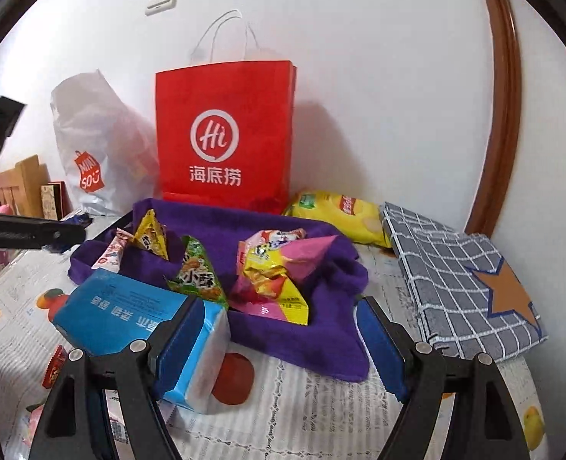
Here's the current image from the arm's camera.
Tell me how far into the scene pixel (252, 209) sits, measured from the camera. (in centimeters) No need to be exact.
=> Close to 37 centimeters.
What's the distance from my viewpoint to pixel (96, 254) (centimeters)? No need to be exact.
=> Depth: 26 centimeters.
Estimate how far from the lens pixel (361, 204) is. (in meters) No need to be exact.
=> I'd say 0.42 meters.
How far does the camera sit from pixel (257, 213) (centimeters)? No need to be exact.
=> That's 37 centimeters.
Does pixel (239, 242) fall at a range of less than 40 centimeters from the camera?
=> Yes.
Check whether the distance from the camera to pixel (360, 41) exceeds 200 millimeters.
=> Yes.
